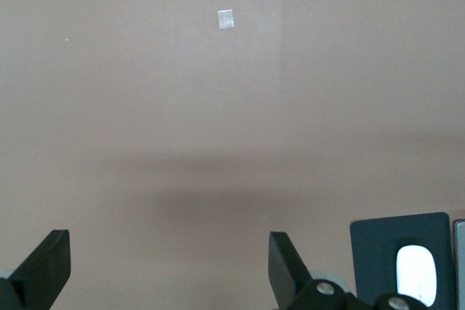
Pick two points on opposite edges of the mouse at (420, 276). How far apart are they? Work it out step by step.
Actual size ≈ 6.2 cm
Endpoints: (396, 276), (436, 276)
Size in the image = 436 − 396 = 40 px
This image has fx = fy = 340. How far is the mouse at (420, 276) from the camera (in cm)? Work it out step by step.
Distance = focal length × actual size ÷ size in the image = 340 × 6.2 ÷ 40 = 52.7 cm
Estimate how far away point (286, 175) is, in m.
0.579
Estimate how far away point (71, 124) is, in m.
0.604
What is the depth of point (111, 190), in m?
0.608
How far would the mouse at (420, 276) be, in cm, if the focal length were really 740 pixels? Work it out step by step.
Distance = focal length × actual size ÷ size in the image = 740 × 6.2 ÷ 40 = 114.7 cm
